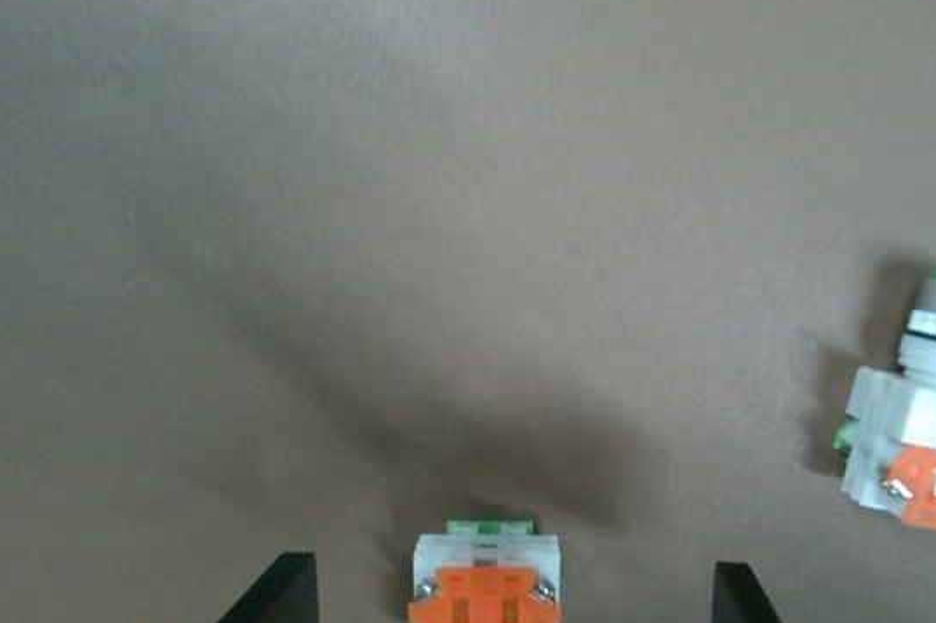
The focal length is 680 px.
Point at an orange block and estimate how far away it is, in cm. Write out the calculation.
Position in the image: (486, 606)
Opposite edges: (409, 605), (557, 605)
Size in pixels = 557 - 409 = 148 px
Real size: about 3.4 cm
Depth = focal length * real size / size in pixels = 680 * 3.4 / 148 = 15.6 cm
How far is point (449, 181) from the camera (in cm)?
17.3
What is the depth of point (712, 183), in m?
0.176
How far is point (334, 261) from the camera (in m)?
0.174
